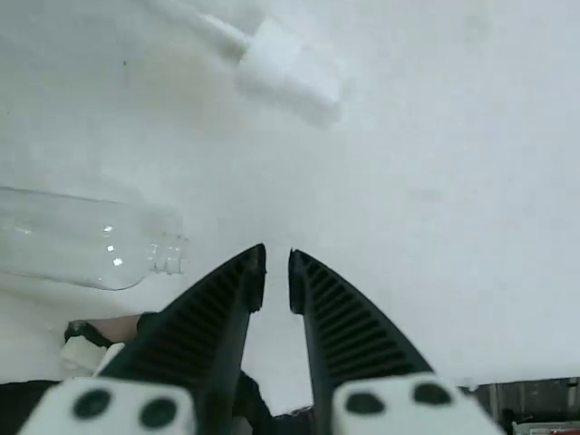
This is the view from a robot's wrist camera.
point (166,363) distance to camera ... 87 mm.
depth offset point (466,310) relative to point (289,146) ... 47 mm.
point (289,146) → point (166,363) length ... 122 mm.
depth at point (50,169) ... 206 mm.
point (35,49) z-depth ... 178 mm.
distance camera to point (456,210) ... 201 mm.
